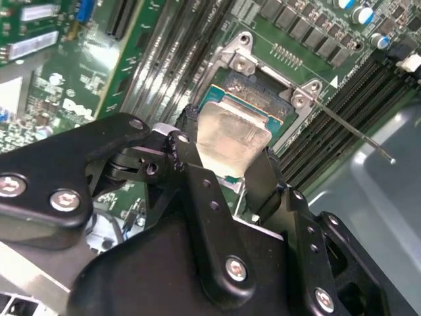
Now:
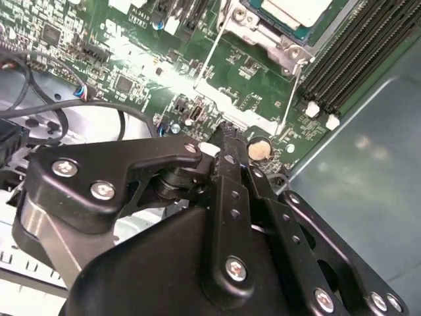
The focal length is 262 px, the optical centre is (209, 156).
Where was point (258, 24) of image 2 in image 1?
hidden
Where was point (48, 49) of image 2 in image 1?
hidden
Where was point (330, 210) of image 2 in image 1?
hidden
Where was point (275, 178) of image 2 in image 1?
hidden
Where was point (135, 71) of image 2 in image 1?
hidden
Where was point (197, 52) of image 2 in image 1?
hidden
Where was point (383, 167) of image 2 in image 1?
hidden
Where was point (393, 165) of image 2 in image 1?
hidden
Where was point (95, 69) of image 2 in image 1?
hidden
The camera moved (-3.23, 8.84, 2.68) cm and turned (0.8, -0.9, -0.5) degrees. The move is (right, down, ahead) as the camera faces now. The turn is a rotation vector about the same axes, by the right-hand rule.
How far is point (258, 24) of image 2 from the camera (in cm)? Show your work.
Match in image 1: hidden, so can't triangulate
Depth by eye ~ 17.1 cm
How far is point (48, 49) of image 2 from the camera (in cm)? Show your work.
Match in image 1: hidden, so can't triangulate
Depth by eye ~ 18.9 cm
